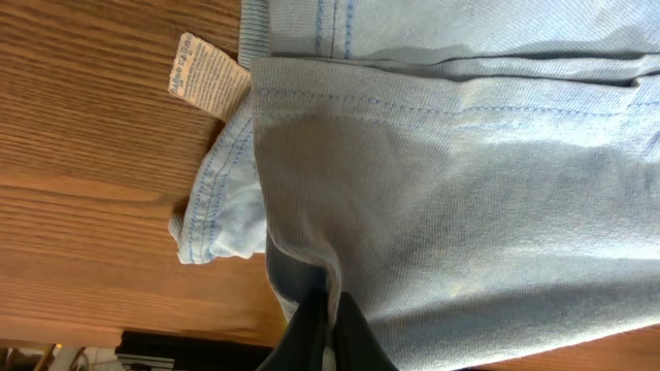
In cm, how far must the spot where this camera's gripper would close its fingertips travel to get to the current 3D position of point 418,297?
8.8

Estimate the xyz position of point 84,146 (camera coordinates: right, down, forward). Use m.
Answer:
(-0.110, -0.018, 0.147)

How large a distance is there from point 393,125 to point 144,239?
160mm

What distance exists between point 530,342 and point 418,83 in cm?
16.2

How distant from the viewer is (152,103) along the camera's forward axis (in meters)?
0.13

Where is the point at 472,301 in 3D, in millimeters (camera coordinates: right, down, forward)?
(74, 60, 175)

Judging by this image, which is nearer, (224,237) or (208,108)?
(208,108)

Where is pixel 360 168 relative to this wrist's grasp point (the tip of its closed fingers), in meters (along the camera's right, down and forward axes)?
(0.013, -0.041, 0.044)

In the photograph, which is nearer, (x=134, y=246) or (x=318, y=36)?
(x=318, y=36)

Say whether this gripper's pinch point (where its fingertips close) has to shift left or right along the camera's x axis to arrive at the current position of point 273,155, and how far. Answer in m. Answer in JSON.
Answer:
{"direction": "left", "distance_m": 0.021}

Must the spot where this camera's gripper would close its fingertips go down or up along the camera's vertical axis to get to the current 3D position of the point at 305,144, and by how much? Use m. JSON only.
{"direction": "up", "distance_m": 0.050}

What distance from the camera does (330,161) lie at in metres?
0.14

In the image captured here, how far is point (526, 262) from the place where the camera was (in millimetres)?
168

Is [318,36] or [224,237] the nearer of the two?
[318,36]

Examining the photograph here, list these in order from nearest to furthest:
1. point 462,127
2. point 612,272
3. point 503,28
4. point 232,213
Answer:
point 503,28
point 462,127
point 232,213
point 612,272

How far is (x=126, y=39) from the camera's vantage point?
11.3 centimetres

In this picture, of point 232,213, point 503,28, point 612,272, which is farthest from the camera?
point 612,272

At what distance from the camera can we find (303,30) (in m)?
0.11

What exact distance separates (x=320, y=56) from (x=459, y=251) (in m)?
0.11

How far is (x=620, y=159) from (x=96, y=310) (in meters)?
0.36

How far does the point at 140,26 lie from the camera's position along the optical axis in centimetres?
11.0

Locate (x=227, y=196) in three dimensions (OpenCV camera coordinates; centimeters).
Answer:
(-4.6, 0.4, 14.7)

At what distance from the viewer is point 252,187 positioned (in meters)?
0.15

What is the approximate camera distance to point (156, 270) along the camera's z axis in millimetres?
223

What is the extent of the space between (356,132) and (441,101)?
0.03m

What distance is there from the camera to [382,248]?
0.514 feet

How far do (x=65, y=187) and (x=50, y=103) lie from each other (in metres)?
0.05
